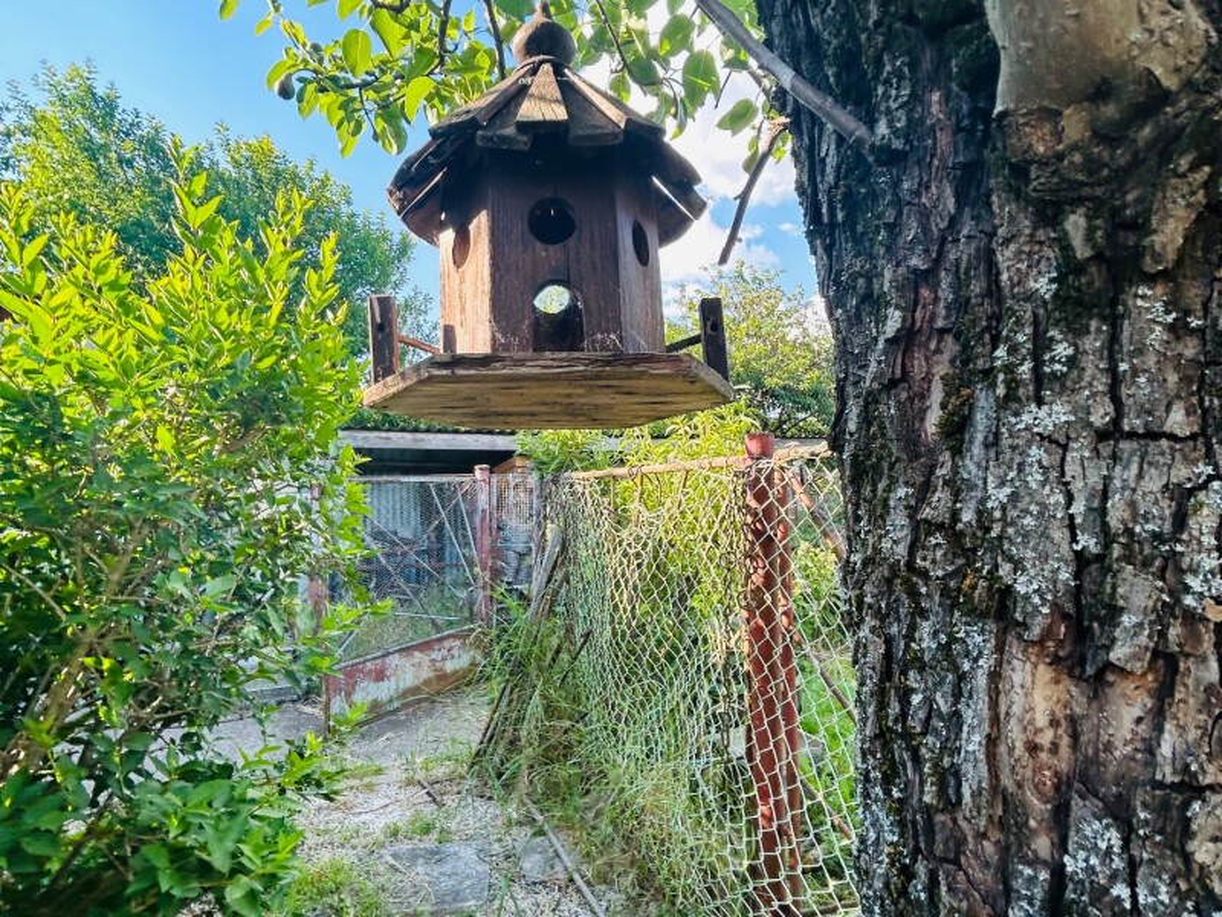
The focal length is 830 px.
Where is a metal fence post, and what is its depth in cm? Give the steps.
Location: (484, 541)
Edge pixels: (484, 465), (486, 625)
Span in pixels = √((486 - 484)² + (625 - 465)²) = 160 px
Actual span ≈ 96.4 cm
Depth = focal length · actual span / span in pixels = 830 · 96.4 / 160 = 500.1 cm
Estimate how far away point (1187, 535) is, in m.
0.724
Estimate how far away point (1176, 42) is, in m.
0.719
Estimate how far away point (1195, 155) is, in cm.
72.4
